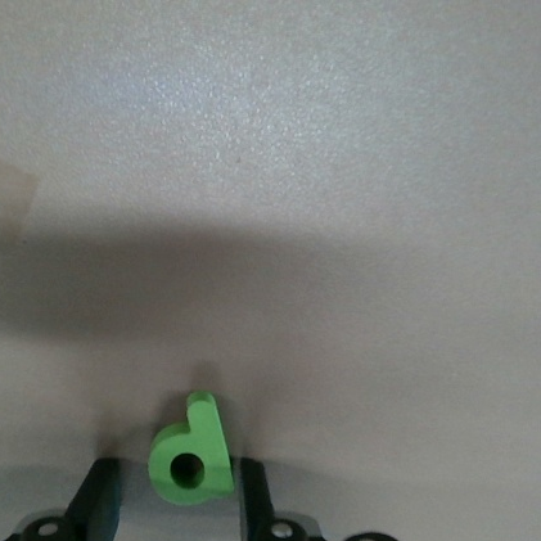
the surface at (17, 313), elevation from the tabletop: 0.0 centimeters
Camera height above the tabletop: 14.3 centimeters
